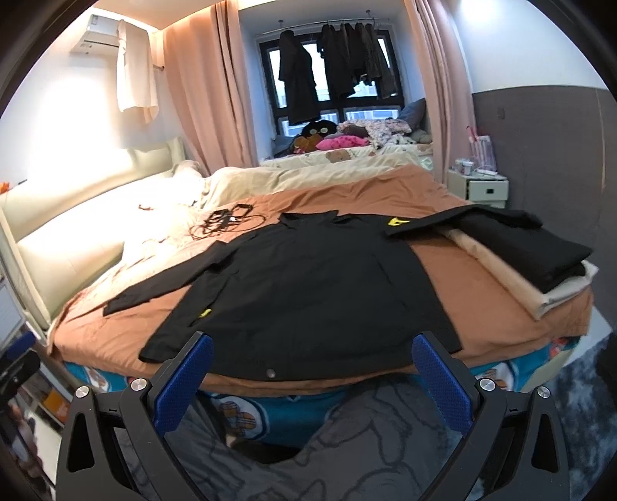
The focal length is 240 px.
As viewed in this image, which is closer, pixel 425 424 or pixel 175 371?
pixel 175 371

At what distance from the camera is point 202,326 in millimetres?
412

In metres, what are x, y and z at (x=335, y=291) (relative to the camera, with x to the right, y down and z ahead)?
(0.047, 0.053, 0.460)

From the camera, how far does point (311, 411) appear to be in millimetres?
400

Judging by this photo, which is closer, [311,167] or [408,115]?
[311,167]

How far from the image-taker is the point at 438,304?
363 millimetres

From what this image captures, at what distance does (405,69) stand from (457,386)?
3005 mm

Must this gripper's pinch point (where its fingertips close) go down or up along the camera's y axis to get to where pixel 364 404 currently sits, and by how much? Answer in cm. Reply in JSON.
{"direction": "down", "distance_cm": 14.9}

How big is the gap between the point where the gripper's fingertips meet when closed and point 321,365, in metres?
0.22

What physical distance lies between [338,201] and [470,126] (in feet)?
4.77

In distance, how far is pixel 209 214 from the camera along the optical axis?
1161 mm

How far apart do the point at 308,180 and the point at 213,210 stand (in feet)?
1.79

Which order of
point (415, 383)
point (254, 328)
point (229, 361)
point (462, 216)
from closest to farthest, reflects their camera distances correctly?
point (415, 383), point (229, 361), point (254, 328), point (462, 216)

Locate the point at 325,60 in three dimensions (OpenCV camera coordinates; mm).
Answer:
(133, -1974, 1674)

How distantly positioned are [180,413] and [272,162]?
2.00 m

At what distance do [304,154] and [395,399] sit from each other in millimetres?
1911

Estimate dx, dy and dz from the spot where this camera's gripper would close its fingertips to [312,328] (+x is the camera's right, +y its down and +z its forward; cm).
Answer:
(0.1, 6.9, 25.5)

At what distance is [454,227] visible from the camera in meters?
0.54

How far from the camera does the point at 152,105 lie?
1189mm

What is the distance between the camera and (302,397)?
397mm

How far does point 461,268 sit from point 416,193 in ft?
1.86

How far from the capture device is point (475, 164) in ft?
4.64

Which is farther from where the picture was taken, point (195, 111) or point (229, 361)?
point (195, 111)

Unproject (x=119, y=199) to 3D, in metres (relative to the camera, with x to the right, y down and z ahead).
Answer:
(-1.156, -0.392, 1.049)

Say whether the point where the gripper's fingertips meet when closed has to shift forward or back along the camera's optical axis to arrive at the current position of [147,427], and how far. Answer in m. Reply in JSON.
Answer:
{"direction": "back", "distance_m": 0.085}

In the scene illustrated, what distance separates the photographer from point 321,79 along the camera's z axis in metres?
1.99

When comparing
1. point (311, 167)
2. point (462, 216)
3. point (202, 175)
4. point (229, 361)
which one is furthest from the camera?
point (202, 175)
